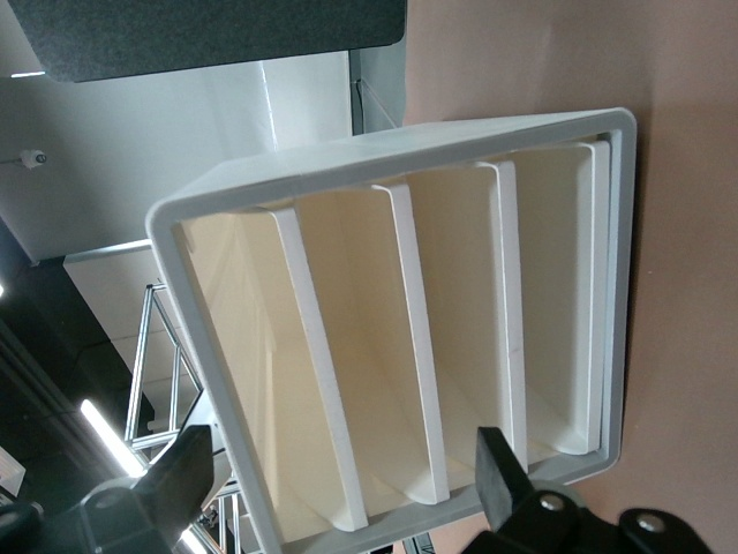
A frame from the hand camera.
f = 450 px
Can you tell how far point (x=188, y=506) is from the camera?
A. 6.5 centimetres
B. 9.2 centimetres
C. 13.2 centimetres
C
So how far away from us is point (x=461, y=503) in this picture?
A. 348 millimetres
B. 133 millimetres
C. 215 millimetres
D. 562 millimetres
A
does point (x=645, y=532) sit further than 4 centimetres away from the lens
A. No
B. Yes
B
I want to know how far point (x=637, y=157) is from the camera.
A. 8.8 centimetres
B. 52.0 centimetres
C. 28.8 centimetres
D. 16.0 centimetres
C
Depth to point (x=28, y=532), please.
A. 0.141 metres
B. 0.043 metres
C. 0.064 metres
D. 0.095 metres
D
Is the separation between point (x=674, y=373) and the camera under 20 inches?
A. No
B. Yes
B
